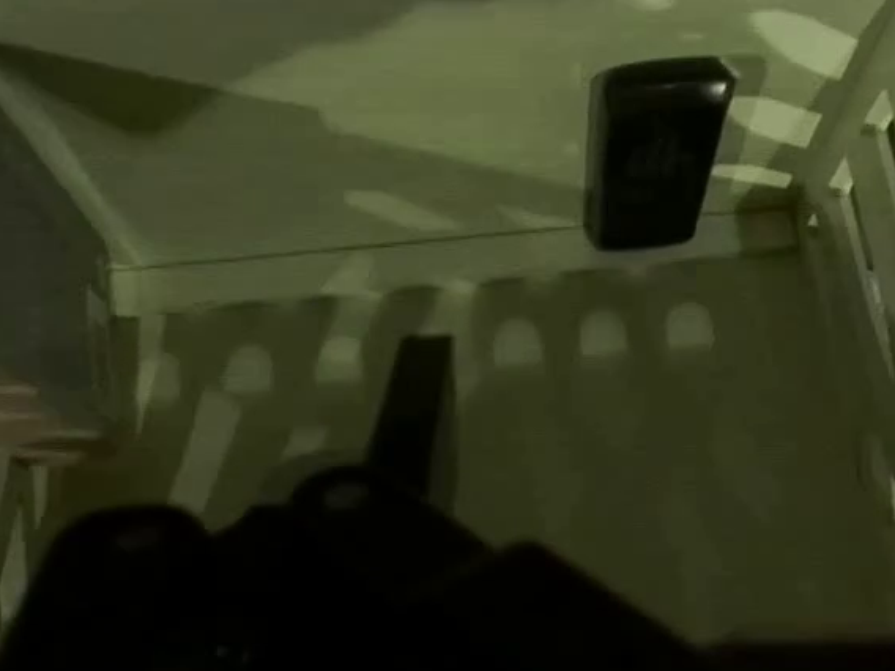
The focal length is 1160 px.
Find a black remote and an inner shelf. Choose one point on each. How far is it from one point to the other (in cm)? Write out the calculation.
Black remote: pixel (661, 151), depth ≈ 49.1 cm
Inner shelf: pixel (451, 84), depth ≈ 45.8 cm
Gap in the image plane ≈ 9.0 cm
Depth gap = 49.1 − 45.8 = 3.3 cm
Straight-line distance = √(gap in the image plane² + depth gap²) = √(9.0² + 3.3²) = 9.6 cm
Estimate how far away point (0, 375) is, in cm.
40.0
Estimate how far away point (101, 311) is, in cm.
52.0
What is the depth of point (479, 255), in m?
0.590
